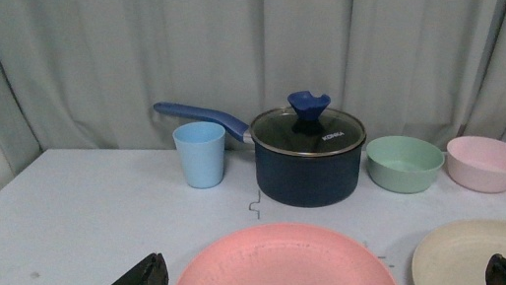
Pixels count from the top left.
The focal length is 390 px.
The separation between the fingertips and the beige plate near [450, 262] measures 411 millimetres.
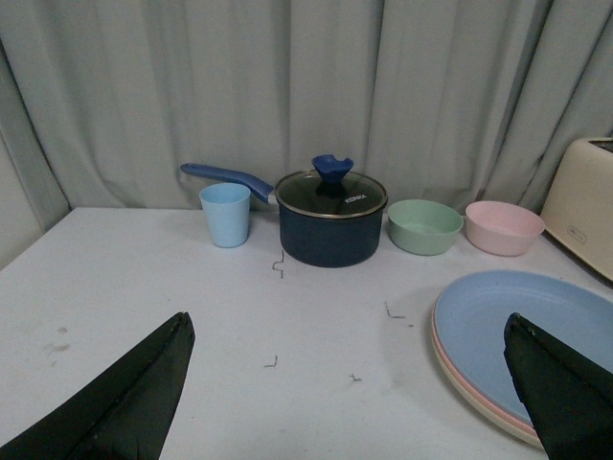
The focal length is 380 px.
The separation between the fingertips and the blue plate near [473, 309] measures 424 millimetres.
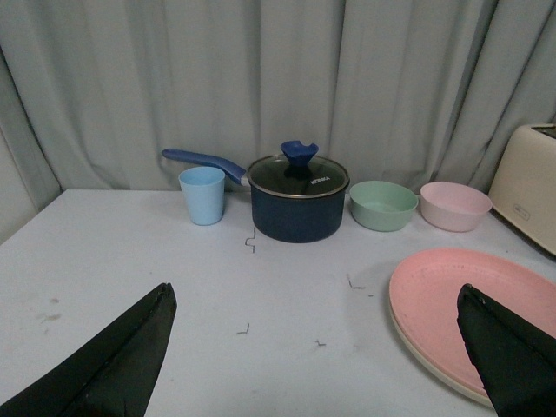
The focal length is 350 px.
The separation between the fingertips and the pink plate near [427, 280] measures 424 millimetres.
